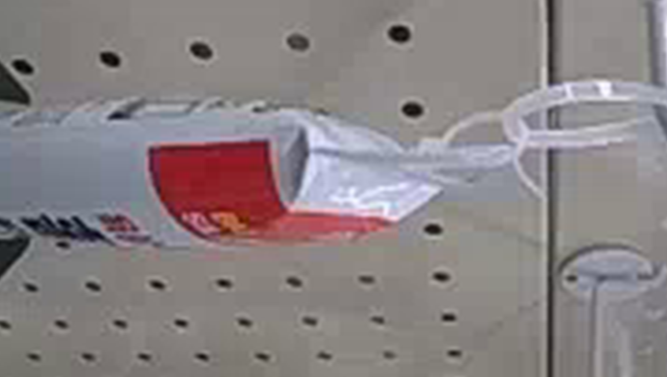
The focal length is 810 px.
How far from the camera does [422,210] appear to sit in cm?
28.0

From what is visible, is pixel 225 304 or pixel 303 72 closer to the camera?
pixel 303 72

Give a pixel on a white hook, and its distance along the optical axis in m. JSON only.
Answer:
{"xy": [665, 42], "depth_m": 0.126}

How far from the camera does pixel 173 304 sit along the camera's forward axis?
344mm

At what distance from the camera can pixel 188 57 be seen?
9.37 inches

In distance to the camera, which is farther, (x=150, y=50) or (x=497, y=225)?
(x=497, y=225)

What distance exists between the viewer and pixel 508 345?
13.46 inches

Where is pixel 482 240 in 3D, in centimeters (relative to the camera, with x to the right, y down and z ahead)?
(5.3, 1.9, 28.8)

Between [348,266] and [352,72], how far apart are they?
0.097 m

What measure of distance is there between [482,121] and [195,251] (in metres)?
0.132

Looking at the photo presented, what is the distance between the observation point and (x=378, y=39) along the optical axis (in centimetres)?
22.5

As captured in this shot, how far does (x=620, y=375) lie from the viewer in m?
0.351

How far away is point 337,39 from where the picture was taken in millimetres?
227

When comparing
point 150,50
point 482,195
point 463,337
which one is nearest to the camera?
point 150,50

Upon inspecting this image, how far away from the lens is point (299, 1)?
218mm

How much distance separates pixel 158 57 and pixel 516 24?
0.339 ft

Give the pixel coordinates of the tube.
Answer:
(124,181)

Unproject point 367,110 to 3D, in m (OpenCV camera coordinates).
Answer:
(0.010, -0.024, 0.247)

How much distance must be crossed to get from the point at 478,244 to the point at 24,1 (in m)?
0.169
